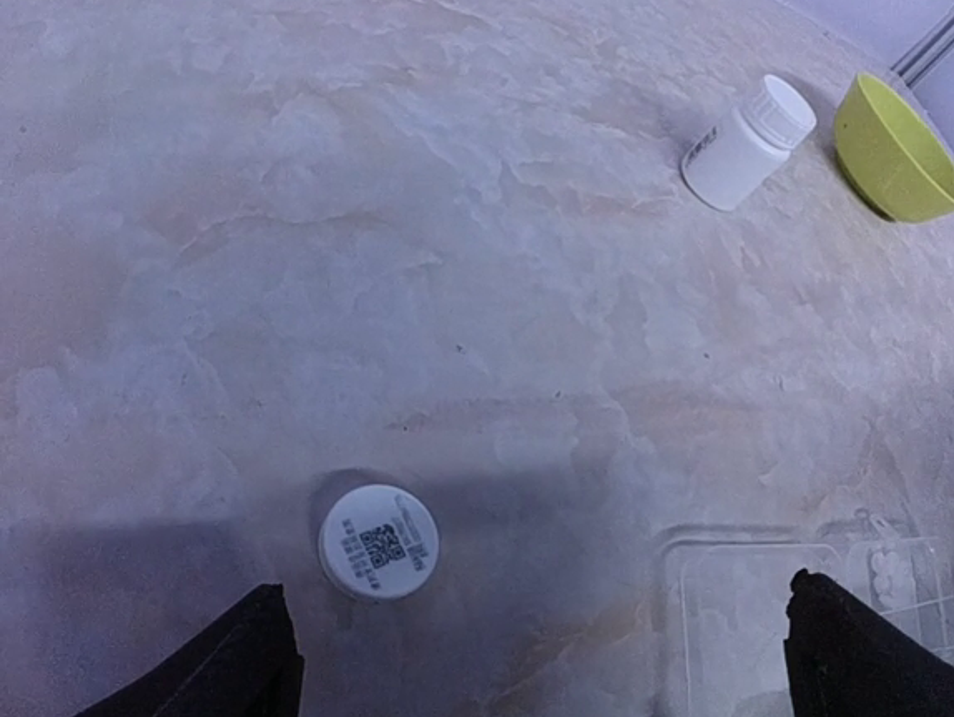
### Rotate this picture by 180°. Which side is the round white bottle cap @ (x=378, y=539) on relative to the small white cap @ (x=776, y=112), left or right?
right

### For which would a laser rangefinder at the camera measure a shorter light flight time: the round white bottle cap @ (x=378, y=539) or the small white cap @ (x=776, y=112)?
the round white bottle cap

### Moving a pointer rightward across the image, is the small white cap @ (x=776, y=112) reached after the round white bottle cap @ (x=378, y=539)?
yes

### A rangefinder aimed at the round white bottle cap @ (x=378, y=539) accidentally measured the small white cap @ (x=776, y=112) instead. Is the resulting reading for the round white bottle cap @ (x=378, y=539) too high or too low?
too high

